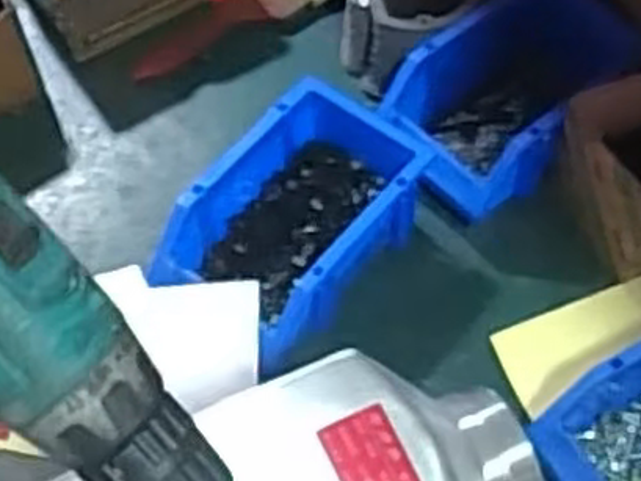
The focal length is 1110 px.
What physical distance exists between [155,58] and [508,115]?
0.925 ft

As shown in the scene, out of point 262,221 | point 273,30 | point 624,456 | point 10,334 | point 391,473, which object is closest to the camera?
point 10,334

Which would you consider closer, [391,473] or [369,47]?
[391,473]

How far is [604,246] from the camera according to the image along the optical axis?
777 mm

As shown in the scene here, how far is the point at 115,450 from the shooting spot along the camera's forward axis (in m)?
0.347

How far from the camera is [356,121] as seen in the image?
79.0 centimetres

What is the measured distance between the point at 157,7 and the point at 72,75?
0.290 feet

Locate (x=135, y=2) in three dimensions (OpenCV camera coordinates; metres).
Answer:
(-0.146, -0.187, 0.892)

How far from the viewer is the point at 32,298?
332 millimetres

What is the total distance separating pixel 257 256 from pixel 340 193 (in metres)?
0.076

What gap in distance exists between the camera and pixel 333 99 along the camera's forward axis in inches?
31.12

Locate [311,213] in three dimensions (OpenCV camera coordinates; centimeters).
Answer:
(-0.7, -1.9, 79.1)

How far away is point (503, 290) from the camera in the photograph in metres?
0.784

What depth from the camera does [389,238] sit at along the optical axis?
0.790 m

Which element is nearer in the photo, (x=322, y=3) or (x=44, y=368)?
(x=44, y=368)

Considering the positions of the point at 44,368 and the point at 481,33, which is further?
the point at 481,33

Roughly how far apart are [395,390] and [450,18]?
0.380 metres

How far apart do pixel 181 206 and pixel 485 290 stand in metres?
0.221

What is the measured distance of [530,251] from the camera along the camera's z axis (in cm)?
79.6

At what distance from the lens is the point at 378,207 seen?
0.735 metres

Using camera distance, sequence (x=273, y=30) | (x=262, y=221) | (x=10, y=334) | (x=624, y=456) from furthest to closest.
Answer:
(x=273, y=30), (x=262, y=221), (x=624, y=456), (x=10, y=334)

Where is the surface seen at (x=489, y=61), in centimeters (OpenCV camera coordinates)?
(13.3, -14.0, 87.7)

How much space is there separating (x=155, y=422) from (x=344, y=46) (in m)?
0.573
